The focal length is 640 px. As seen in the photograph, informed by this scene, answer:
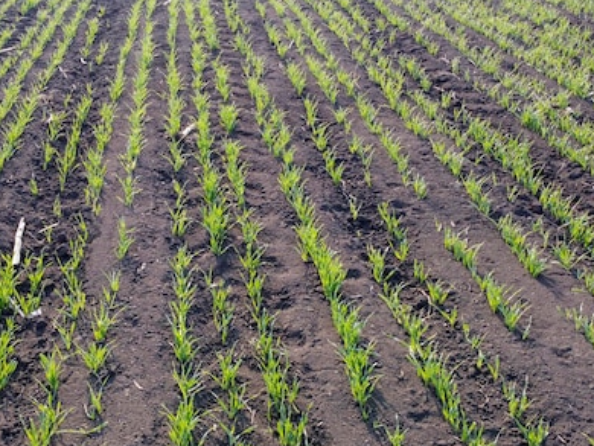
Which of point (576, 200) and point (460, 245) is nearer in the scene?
point (460, 245)

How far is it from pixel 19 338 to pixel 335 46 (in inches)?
261

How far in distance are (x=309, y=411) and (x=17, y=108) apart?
5.27 meters

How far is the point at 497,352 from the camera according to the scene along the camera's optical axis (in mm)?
3803

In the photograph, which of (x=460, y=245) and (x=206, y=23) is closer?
(x=460, y=245)

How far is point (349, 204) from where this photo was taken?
535 cm

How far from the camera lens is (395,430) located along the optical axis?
3.23 metres

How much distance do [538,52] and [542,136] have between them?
102 inches

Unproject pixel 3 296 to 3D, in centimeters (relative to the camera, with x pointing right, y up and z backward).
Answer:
(-192, -48, -399)

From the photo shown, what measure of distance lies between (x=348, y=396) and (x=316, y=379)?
209 mm

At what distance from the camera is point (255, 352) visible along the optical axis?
12.4 ft

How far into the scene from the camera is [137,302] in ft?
13.3

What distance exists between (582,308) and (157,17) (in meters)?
8.60

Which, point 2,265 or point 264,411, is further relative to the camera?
point 2,265

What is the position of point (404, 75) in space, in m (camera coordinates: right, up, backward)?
(1.29, 1.79, -8.14)

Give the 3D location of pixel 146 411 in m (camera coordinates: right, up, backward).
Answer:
(-0.79, -1.00, -3.26)

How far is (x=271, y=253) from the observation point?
466cm

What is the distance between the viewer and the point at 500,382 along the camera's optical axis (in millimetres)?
3593

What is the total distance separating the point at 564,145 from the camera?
6.17m

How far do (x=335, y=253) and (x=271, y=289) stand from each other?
1.99 feet

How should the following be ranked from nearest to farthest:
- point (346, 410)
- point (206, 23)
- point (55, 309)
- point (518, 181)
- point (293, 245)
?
point (346, 410) < point (55, 309) < point (293, 245) < point (518, 181) < point (206, 23)

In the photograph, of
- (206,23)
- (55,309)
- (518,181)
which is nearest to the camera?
(55,309)

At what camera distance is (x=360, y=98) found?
286 inches
